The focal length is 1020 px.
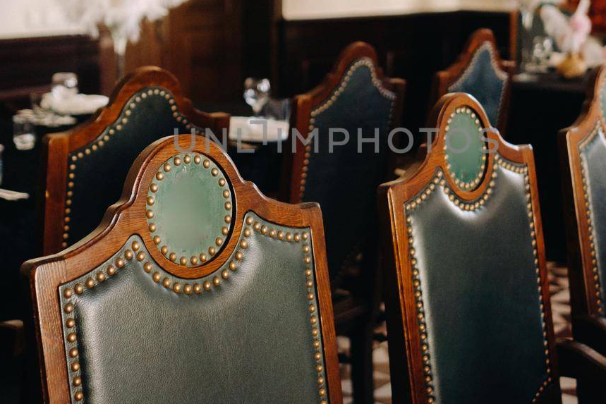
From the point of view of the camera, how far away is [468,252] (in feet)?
5.31

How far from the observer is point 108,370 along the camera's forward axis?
113cm

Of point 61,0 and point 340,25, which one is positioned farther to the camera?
point 340,25

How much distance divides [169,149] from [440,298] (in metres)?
0.55

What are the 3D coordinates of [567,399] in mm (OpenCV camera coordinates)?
(844, 629, 3290)

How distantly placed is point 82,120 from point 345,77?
1.37 metres

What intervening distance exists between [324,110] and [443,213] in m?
1.15

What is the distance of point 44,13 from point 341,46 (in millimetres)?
2525

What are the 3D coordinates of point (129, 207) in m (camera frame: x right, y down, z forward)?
(-0.19, 0.01, 1.16)

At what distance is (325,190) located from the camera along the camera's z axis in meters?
2.74

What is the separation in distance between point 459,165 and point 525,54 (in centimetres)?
405

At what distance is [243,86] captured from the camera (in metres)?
6.80

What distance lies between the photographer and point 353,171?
2.81m

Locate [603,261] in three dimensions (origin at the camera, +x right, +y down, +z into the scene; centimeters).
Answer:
(59, 12, 200)

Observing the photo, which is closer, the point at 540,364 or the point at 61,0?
the point at 540,364

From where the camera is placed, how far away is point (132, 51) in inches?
235

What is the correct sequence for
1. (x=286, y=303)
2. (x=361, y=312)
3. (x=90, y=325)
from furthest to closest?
(x=361, y=312) → (x=286, y=303) → (x=90, y=325)

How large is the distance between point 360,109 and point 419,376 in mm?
1383

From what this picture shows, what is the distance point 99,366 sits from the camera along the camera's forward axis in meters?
1.13

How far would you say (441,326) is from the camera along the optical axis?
1.56 meters

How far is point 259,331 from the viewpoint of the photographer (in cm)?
129

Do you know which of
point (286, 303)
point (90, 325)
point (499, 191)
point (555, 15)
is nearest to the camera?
point (90, 325)

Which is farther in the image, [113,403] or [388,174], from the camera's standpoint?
[388,174]
